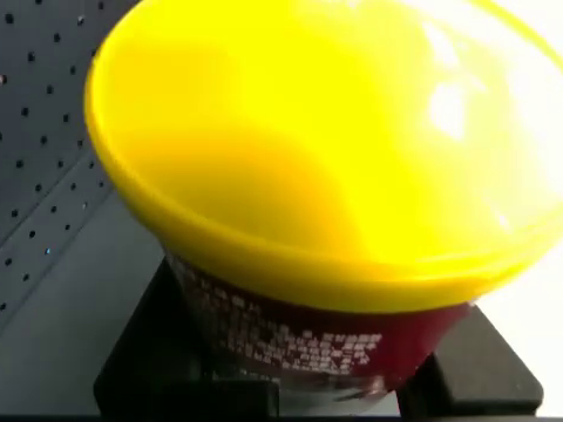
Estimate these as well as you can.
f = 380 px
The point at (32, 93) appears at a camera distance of 0.262 m.
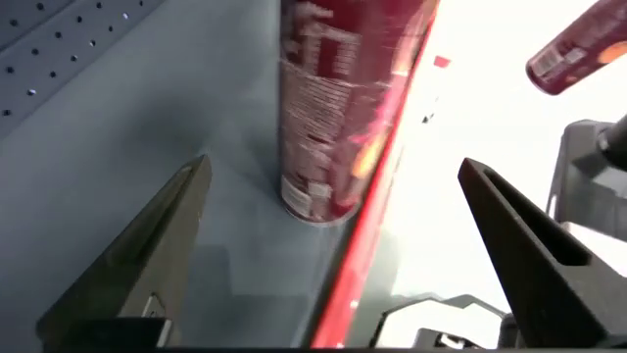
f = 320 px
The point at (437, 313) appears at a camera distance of 0.932 m.
